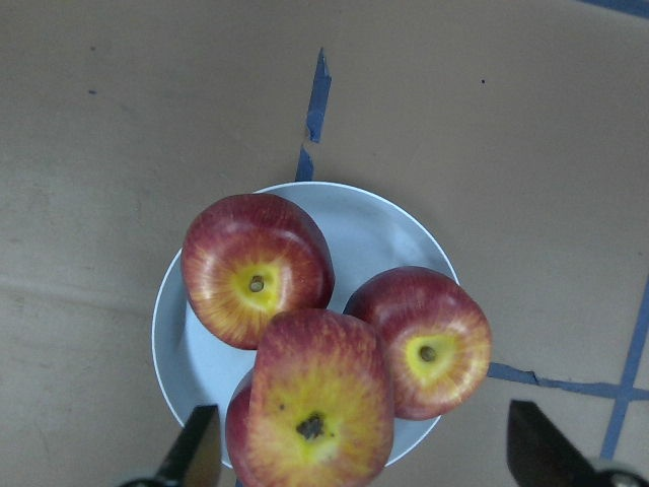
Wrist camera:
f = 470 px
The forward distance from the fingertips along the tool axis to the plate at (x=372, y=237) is 5.0 in.
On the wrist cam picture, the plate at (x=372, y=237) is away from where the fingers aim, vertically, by 1.9 in up.
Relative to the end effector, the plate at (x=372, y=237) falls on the right.
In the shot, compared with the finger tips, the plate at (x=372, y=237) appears higher.
